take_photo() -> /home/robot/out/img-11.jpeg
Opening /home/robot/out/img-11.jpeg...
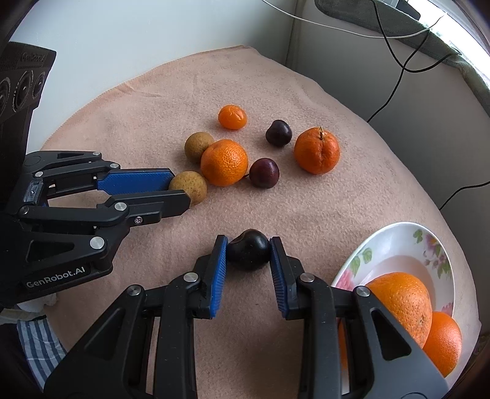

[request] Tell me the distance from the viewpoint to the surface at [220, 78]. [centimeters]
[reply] 23 centimetres
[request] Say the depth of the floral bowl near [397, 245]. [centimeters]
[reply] 11 centimetres
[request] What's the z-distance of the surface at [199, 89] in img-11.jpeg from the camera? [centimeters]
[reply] 22 centimetres
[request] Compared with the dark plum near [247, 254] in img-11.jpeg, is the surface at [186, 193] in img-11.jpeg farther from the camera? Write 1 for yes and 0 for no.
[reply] 1
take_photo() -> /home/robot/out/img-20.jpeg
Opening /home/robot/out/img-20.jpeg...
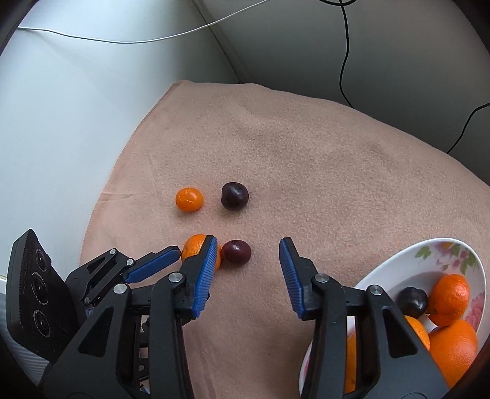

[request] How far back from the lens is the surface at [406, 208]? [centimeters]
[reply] 11 centimetres
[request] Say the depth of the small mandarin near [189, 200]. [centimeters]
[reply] 18 centimetres
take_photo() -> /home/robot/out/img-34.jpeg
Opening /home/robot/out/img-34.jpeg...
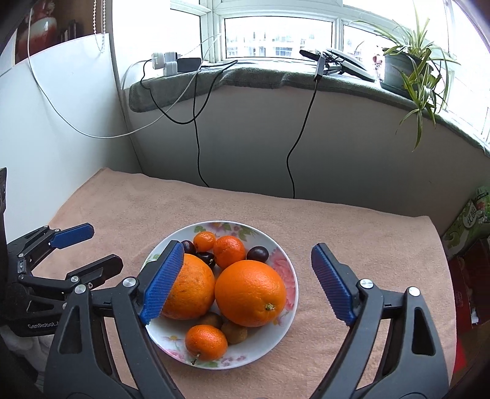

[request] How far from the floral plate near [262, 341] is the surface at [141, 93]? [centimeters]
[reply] 56 centimetres
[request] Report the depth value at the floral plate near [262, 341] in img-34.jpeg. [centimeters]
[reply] 14 centimetres
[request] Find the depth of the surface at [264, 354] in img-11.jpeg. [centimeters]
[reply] 9 centimetres
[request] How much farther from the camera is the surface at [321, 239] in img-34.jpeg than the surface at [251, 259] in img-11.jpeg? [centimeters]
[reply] 14 centimetres
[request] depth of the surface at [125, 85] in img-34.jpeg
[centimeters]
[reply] 40 centimetres
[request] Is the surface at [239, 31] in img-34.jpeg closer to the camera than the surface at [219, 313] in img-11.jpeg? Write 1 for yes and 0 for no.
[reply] 0
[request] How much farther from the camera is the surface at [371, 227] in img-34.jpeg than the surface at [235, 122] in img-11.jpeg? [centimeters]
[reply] 8 centimetres
